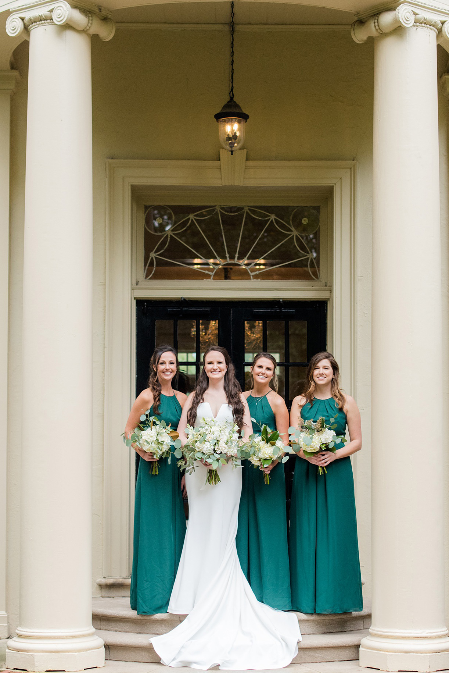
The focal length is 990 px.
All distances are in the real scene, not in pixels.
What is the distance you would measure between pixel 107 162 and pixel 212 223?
3.64 feet

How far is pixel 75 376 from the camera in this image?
6740 millimetres

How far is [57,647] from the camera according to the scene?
655 centimetres

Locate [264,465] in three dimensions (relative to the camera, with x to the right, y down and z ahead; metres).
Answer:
(0.29, 0.93, 7.20)

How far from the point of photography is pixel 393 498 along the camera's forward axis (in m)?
6.68

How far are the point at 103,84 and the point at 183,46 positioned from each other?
2.54ft

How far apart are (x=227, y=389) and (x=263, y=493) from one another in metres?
0.82

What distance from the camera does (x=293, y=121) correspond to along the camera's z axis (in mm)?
8723

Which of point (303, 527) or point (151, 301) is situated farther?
point (151, 301)

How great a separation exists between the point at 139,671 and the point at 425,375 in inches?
108

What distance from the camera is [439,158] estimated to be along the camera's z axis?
27.7 ft

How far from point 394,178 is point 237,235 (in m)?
2.48

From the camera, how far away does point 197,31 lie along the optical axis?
28.8 ft

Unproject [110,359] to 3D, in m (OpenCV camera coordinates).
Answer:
(-0.98, 0.19, 8.58)

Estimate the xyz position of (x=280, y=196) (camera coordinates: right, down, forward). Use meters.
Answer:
(0.50, -1.27, 9.00)

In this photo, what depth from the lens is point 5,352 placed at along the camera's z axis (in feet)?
26.5

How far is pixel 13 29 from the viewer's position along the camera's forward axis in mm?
6969

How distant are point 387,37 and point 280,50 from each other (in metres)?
1.96

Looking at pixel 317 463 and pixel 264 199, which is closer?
pixel 317 463

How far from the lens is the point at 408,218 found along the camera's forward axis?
268 inches
